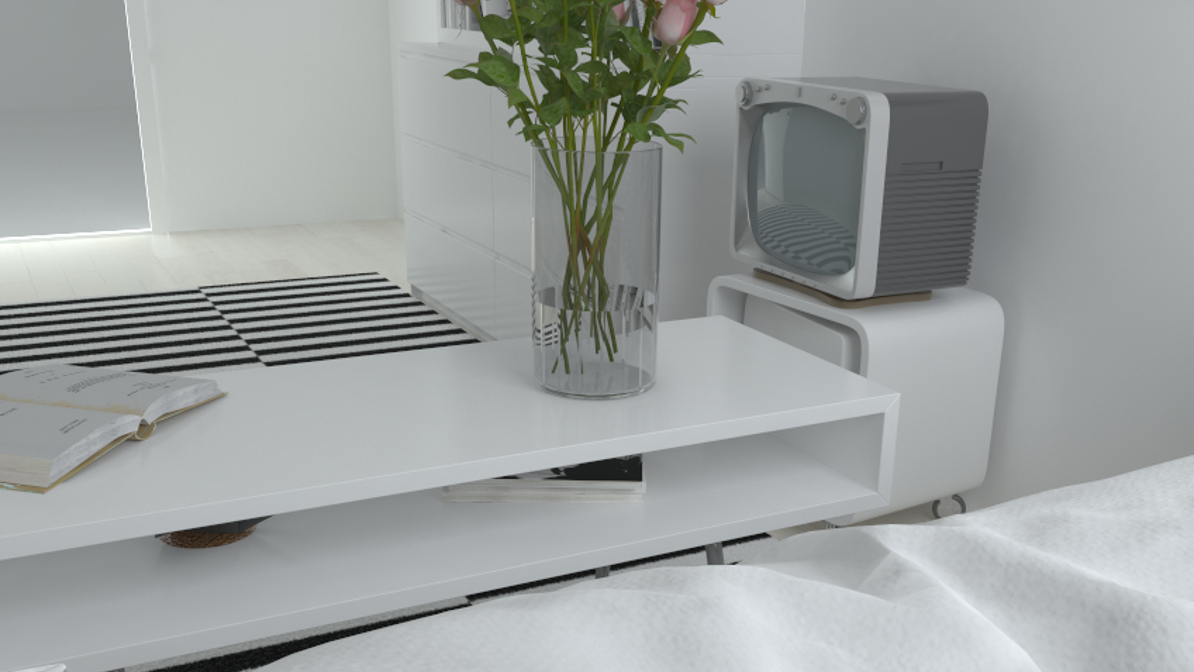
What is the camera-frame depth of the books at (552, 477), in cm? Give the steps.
Opposite edges: (447, 489), (641, 460)
Actual size parallel to the image plane: about 26.5 cm
Size in pixels = sqrt((641 - 447)^2 + (489 - 460)^2) = 196 px
Focal length: about 1250 px
Depth = focal length * actual size / size in pixels = 1250 * 26.5 / 196 = 169.0 cm
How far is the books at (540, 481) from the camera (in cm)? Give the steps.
Opposite edges: (447, 487), (643, 486)
Actual size parallel to the image plane: about 26.6 cm
Size in pixels = sqrt((643 - 447)^2 + (487 - 486)^2) = 196 px
Depth = focal length * actual size / size in pixels = 1250 * 26.6 / 196 = 169.6 cm
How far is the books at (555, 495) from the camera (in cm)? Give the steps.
Opposite edges: (441, 493), (645, 493)
Actual size parallel to the image plane: about 27.8 cm
Size in pixels = 645 - 441 = 204 px
Depth = focal length * actual size / size in pixels = 1250 * 27.8 / 204 = 170.3 cm
